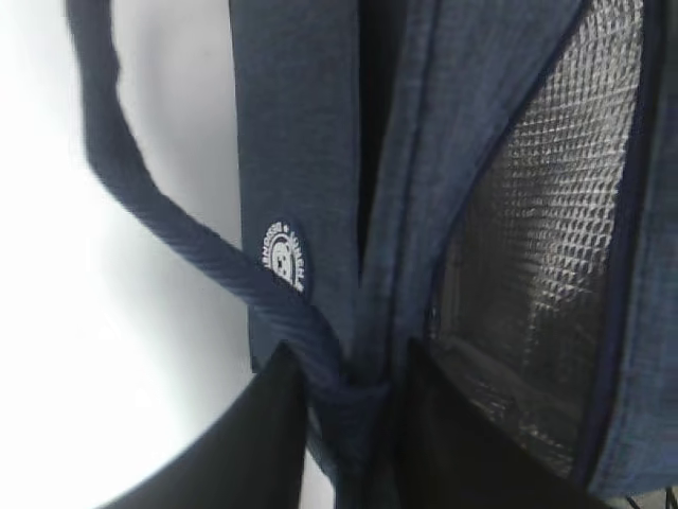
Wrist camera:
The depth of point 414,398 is 3.7 inches.
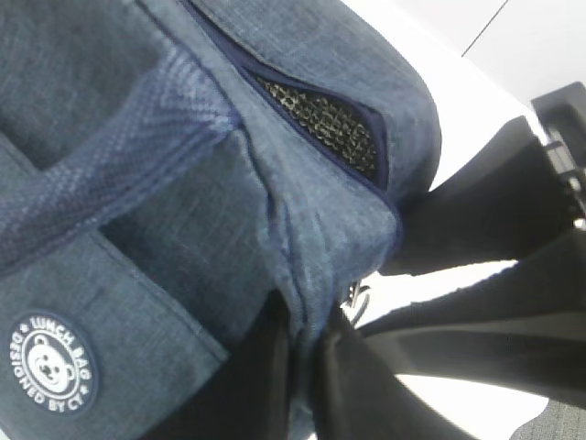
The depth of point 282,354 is 3.4 inches.
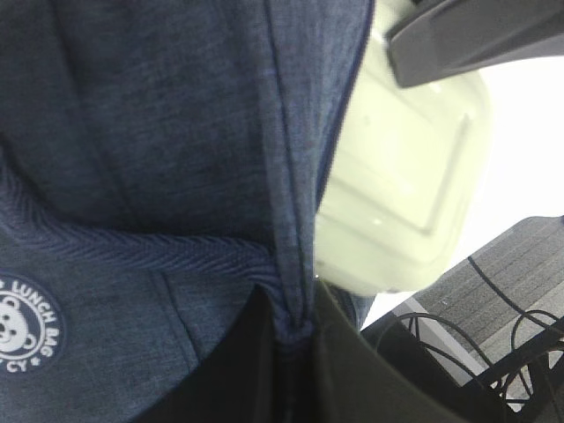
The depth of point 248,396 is 2.7 inches.
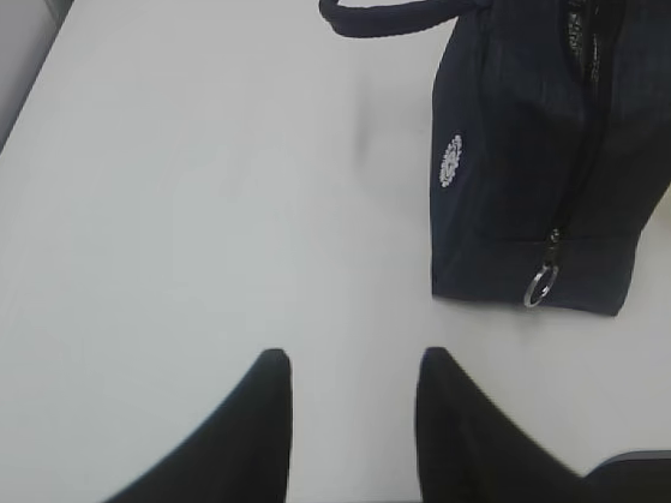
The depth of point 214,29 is 25.0 inches.
